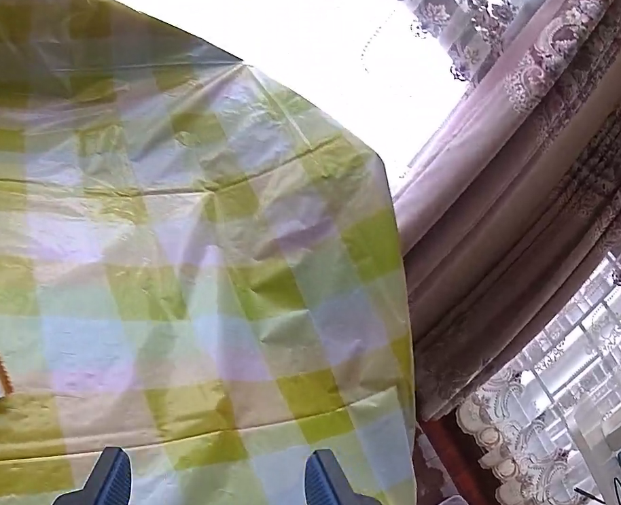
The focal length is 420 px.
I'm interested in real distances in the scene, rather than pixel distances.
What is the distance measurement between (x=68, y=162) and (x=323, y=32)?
2.123 ft

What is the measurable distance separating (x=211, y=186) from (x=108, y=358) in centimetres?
24.3

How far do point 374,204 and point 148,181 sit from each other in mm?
220

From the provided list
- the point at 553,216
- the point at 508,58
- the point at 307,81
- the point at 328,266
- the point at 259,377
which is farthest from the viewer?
the point at 553,216

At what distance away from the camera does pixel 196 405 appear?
9.30 inches

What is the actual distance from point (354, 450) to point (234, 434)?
0.111m

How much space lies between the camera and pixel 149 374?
9.15 inches

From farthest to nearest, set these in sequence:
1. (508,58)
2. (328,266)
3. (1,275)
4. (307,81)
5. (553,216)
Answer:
(553,216)
(508,58)
(307,81)
(328,266)
(1,275)

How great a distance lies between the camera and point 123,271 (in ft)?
0.949

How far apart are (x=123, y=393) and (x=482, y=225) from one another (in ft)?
3.670

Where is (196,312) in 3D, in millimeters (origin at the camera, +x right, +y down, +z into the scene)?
(-85, 44, 302)

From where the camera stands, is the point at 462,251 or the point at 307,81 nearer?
the point at 307,81

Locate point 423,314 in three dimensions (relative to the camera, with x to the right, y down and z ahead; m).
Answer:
(0.442, 0.219, 1.572)

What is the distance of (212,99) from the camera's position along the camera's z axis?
1.641 ft

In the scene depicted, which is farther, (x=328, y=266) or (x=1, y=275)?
(x=328, y=266)

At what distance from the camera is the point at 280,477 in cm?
23.5

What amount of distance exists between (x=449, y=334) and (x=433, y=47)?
3.617 feet

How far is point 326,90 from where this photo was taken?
3.036 ft

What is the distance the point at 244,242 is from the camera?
39.1 cm

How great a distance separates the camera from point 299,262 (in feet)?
1.257

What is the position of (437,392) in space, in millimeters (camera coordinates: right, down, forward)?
(534, 533, 1585)

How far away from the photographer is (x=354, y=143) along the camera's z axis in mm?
429

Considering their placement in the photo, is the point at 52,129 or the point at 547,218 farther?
the point at 547,218
